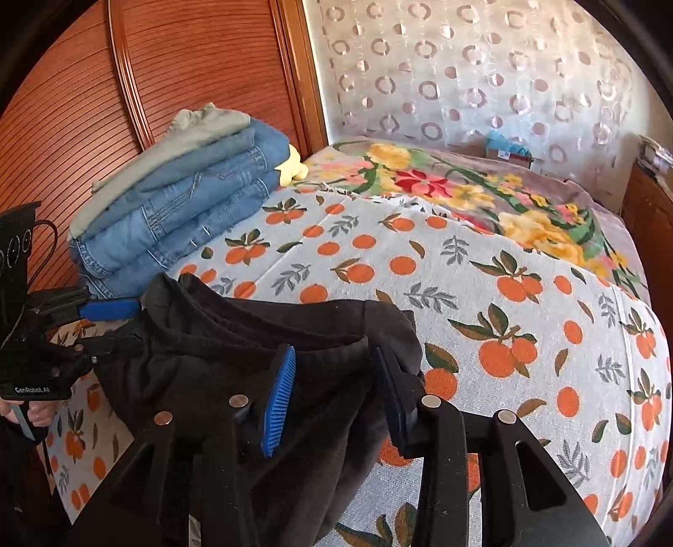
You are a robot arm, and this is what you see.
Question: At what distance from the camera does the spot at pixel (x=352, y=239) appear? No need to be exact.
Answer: 229 millimetres.

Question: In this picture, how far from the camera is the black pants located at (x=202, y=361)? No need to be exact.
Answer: 131 millimetres.

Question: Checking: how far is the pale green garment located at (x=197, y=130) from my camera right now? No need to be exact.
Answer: 193 millimetres.

